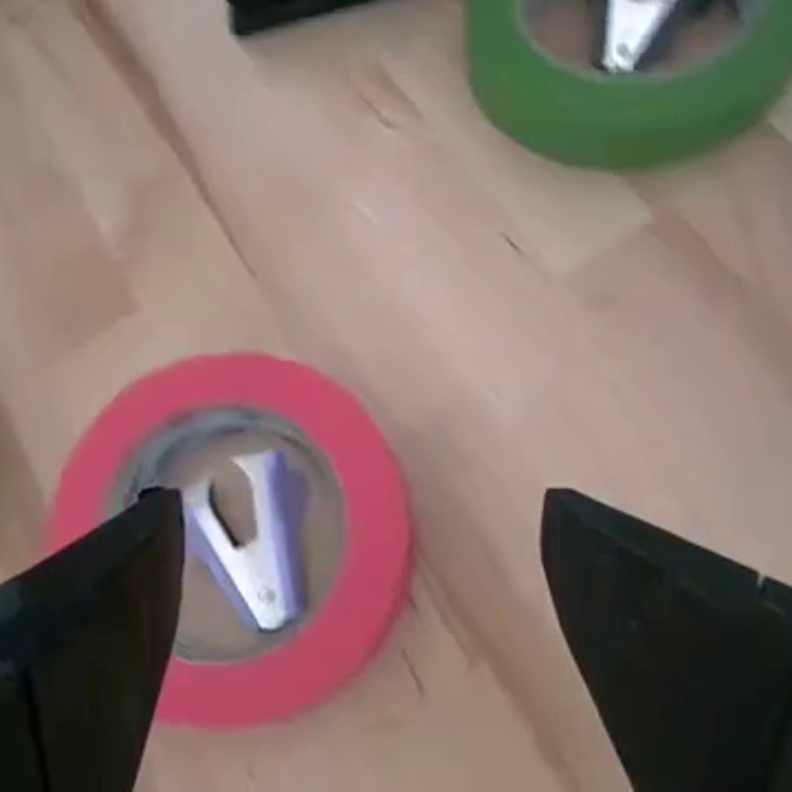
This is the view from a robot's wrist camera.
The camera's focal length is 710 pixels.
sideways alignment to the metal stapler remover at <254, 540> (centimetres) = left by 2.8
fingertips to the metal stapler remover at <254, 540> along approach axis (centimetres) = 11.1
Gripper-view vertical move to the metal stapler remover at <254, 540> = down
